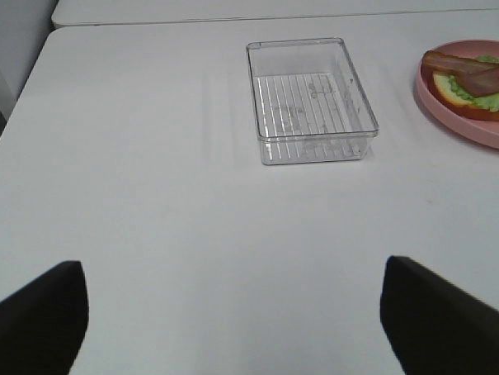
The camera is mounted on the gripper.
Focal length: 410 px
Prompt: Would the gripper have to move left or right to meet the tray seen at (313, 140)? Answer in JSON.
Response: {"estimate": "right"}

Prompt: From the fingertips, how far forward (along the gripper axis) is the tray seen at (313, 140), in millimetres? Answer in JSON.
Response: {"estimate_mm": 338}

